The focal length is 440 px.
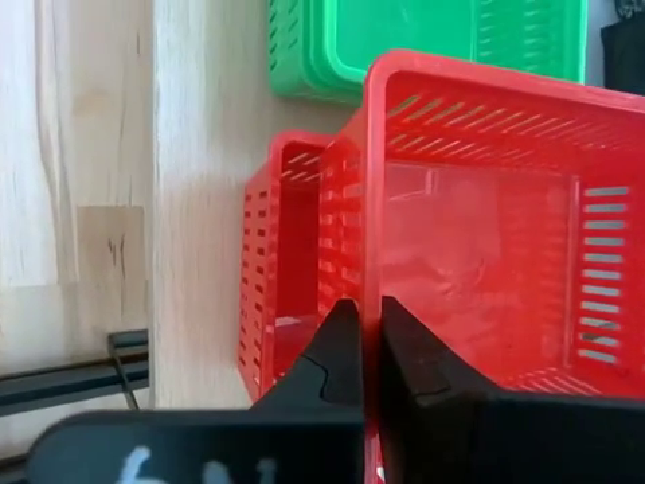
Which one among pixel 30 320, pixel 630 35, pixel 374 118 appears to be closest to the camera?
pixel 374 118

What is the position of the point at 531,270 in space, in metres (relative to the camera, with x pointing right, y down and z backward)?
(0.102, 0.014, -0.218)

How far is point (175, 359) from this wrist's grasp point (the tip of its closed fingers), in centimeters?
11.9

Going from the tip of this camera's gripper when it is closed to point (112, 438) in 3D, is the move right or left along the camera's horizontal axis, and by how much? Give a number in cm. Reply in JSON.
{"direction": "left", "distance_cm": 2.3}

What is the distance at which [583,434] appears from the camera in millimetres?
36

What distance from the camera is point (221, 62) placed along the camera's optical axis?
197mm

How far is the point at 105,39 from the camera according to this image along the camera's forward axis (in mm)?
297

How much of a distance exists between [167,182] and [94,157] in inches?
5.81

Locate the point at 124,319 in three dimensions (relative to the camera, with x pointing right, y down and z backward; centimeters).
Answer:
(-14.9, 5.8, -31.9)

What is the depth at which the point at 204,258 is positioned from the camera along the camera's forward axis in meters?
0.20

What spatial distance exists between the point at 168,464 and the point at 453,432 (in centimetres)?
3.3

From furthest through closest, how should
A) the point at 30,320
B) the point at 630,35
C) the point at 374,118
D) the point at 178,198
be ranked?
1. the point at 630,35
2. the point at 30,320
3. the point at 178,198
4. the point at 374,118

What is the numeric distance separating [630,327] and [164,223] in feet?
0.71

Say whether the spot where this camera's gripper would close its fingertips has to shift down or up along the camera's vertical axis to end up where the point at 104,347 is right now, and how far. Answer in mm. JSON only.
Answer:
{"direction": "down", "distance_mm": 59}

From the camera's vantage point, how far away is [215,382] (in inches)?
8.19

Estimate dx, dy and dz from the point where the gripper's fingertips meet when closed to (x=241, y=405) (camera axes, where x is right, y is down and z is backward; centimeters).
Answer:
(-4.7, 6.3, -10.7)

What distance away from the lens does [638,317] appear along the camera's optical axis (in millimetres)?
202

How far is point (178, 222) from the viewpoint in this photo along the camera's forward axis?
19.2cm

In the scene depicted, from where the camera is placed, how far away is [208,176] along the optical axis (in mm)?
198

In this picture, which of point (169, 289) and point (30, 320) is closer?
point (169, 289)

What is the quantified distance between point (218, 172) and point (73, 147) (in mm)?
155

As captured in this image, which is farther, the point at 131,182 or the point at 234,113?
the point at 131,182

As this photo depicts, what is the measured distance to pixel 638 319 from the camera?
0.663ft

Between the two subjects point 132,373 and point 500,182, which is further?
point 132,373

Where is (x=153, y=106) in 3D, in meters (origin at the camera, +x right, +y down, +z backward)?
(-0.073, -0.058, -0.183)

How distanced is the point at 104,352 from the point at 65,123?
0.542 ft
